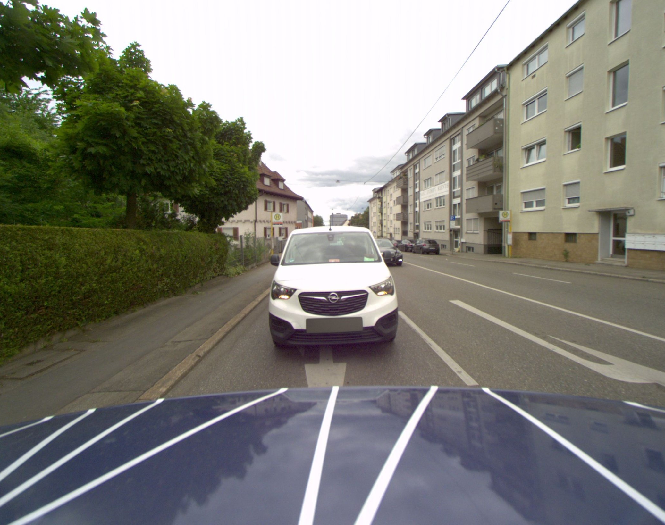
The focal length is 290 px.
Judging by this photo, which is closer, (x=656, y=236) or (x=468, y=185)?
(x=656, y=236)

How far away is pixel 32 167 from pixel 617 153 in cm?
2313

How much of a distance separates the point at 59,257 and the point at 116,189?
1705mm

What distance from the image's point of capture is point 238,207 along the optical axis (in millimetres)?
10099

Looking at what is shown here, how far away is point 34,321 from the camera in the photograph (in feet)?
12.5

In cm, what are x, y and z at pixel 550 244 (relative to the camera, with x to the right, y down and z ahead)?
(1272, -109, 1682)

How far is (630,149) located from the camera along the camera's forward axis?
1192cm

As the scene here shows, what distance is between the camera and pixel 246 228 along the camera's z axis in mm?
29051

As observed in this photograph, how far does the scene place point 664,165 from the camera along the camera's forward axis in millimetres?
10754

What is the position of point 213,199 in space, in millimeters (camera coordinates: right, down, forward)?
(-3816, -2036, 9270)

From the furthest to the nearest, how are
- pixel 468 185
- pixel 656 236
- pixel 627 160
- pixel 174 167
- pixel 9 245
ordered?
pixel 468 185 > pixel 627 160 > pixel 656 236 > pixel 174 167 > pixel 9 245

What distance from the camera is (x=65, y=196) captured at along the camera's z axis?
9.70 meters

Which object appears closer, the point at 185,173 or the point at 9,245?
the point at 9,245

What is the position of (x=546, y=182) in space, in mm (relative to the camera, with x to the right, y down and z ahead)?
(12633, -4746, 16714)

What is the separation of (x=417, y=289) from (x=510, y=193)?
16.0 meters

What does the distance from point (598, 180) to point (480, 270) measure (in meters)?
7.13

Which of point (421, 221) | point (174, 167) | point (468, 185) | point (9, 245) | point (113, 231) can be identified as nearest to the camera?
point (9, 245)

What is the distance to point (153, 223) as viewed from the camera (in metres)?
11.3

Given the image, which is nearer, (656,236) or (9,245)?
(9,245)

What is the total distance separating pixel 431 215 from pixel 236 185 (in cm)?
3097

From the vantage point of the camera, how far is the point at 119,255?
5201mm

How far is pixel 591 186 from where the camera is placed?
13.9 meters

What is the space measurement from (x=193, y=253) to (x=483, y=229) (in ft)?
75.5
